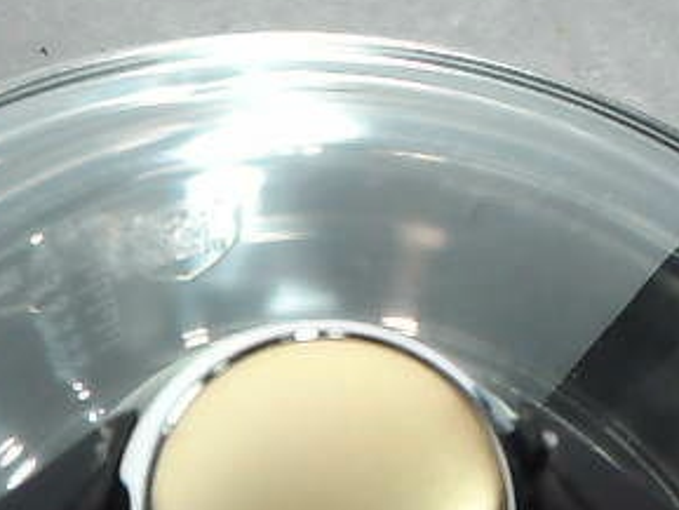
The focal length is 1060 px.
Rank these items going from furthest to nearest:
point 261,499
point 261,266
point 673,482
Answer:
point 261,266, point 673,482, point 261,499

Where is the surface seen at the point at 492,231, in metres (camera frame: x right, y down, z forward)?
(0.031, -0.005, 0.218)

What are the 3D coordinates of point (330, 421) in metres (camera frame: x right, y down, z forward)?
(-0.001, 0.019, 0.123)

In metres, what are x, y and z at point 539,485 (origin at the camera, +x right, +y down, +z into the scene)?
(0.023, 0.026, 0.122)

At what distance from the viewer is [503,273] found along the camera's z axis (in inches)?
8.56

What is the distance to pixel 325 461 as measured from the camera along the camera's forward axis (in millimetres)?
120

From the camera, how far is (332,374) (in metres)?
0.126

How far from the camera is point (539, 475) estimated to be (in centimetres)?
12.2

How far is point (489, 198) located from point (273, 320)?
0.052m

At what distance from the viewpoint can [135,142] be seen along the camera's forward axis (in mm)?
217

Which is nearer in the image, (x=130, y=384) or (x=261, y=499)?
(x=261, y=499)

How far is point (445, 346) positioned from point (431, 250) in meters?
0.020

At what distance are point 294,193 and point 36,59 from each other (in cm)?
21.9

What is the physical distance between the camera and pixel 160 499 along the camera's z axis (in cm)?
11.7

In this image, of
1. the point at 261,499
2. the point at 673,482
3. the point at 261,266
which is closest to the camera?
the point at 261,499

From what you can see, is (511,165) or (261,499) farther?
(511,165)

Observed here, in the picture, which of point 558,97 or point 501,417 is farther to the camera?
point 558,97

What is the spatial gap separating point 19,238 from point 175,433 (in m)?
0.104

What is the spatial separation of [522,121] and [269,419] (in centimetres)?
11.6

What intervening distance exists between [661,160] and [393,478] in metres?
0.117

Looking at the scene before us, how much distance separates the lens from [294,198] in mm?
223

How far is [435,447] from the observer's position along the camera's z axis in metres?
0.121

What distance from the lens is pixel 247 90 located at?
219mm
